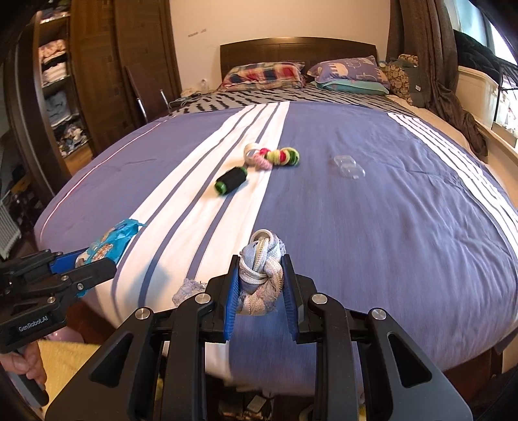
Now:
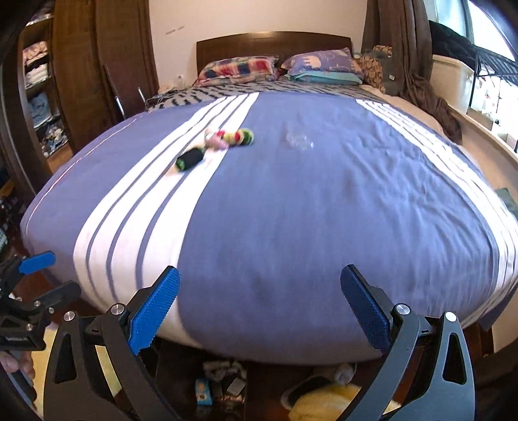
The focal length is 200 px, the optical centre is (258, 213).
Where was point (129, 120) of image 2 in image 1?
[152, 124]
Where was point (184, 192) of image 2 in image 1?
[232, 223]
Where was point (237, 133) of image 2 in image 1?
[282, 153]
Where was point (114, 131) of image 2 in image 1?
[136, 136]
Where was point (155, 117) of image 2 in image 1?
[180, 123]
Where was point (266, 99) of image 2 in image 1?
[299, 110]
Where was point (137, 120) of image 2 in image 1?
[161, 125]
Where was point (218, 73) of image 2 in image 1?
[243, 78]
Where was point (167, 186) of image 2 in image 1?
[208, 212]
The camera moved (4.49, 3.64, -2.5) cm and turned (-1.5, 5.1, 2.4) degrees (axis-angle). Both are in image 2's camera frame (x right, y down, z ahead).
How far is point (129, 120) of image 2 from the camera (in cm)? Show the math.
Same point in image 1: (152, 124)
Lens distortion: too large to triangulate
Depth ≈ 77.9 cm
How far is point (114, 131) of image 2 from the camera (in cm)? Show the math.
Same point in image 1: (136, 136)
Lens distortion: too large to triangulate
Depth ≈ 65.8 cm
